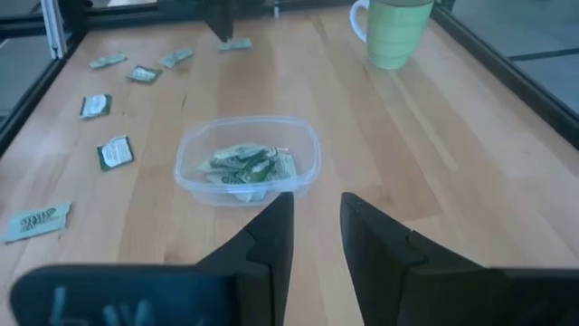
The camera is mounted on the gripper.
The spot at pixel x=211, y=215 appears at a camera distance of 31 cm.
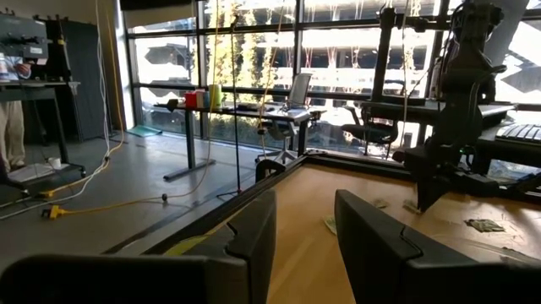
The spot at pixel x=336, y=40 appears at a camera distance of 297 cm.
